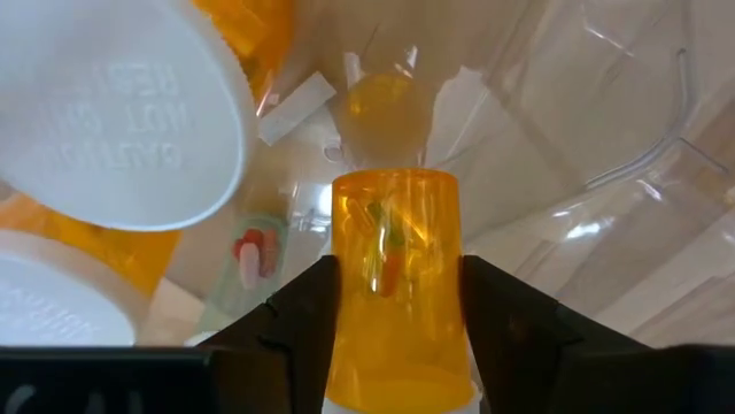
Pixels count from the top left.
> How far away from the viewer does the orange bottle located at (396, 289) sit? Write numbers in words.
Nine centimetres.
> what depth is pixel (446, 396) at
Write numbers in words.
Nine centimetres.
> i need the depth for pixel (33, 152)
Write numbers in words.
Six centimetres.
